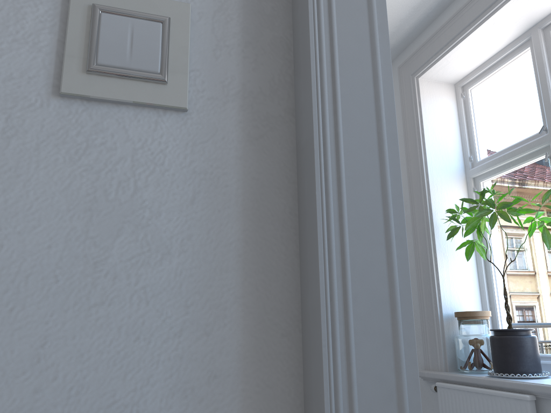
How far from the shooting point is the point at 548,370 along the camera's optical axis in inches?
97.6

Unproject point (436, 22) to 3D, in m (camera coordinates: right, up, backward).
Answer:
(1.03, 1.21, -3.07)

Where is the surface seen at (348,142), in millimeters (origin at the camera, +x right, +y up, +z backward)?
(76, 71, -499)

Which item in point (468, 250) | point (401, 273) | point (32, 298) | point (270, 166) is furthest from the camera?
point (468, 250)

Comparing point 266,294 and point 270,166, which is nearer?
point 266,294

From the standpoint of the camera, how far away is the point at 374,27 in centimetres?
55

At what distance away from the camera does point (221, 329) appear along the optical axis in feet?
1.50

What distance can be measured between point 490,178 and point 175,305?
9.72ft

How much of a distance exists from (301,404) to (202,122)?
303mm

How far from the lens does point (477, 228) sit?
2.73 metres

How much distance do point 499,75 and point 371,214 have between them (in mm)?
2972

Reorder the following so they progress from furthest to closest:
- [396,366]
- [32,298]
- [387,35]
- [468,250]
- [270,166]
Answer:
[468,250] → [387,35] → [270,166] → [396,366] → [32,298]

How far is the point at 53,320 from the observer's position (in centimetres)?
42

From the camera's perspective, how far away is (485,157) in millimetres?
3080

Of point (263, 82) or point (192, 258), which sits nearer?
point (192, 258)

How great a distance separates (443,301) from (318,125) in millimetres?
2653

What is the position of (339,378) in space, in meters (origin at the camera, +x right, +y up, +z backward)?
(0.06, -0.15, -0.43)

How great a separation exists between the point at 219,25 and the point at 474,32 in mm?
2651

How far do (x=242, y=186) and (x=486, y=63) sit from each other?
3.04m

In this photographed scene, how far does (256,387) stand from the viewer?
1.49 feet

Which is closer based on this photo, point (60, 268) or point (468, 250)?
point (60, 268)

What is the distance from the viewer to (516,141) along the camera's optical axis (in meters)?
2.84

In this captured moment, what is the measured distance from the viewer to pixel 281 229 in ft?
1.65
